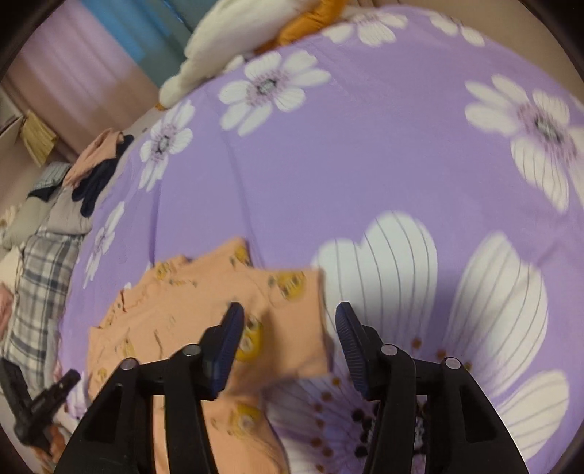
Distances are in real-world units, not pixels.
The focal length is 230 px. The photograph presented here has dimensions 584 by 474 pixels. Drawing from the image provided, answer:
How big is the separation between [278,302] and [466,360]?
0.123 metres

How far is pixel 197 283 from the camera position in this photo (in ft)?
0.582

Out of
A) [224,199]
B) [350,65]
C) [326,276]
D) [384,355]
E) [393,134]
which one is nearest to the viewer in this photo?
[384,355]

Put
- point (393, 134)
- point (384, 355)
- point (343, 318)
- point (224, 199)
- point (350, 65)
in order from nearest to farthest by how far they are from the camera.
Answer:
point (384, 355) < point (343, 318) < point (393, 134) < point (224, 199) < point (350, 65)

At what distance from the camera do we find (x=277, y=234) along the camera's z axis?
185 mm

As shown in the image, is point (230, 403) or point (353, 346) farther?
point (230, 403)

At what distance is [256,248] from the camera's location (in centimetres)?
18.8

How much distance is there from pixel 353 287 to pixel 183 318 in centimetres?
14.1

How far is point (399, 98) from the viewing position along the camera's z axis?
20.4 cm

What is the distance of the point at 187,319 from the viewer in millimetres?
170

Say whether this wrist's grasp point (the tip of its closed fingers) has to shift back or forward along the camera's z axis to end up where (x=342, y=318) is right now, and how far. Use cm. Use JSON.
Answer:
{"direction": "back", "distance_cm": 2.5}

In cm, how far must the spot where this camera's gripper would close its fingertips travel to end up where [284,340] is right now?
1.9

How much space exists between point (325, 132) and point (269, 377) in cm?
24.2

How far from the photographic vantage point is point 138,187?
0.474 meters

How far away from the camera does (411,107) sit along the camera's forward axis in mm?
189

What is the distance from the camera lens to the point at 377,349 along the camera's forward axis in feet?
0.255

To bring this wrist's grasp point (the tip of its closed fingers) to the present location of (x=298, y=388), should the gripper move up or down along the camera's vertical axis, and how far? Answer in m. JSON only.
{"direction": "down", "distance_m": 0.047}

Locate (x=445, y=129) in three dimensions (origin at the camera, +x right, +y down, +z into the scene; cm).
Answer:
(14.9, -11.7, 15.7)

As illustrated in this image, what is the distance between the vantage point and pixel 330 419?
0.101m

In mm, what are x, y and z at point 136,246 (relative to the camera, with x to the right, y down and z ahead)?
(-262, -7, 317)

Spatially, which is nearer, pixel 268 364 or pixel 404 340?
pixel 404 340

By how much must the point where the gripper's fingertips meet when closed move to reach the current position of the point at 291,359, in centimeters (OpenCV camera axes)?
(-0.1, 2.7, -0.7)

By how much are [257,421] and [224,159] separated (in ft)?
1.031

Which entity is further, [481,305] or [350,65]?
[350,65]

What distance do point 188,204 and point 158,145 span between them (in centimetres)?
33.9

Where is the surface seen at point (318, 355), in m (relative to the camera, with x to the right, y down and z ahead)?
(0.015, 0.061, 0.120)

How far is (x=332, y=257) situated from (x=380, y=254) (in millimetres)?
33
